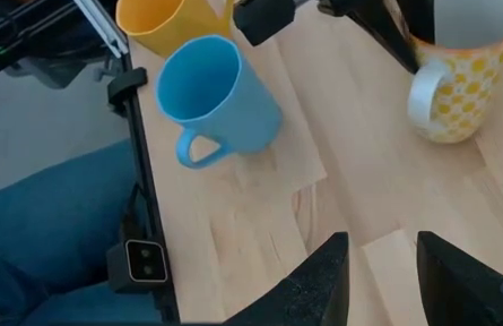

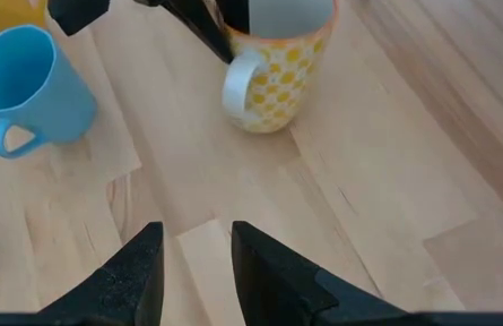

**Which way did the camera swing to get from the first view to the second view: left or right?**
right

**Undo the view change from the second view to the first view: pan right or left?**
right

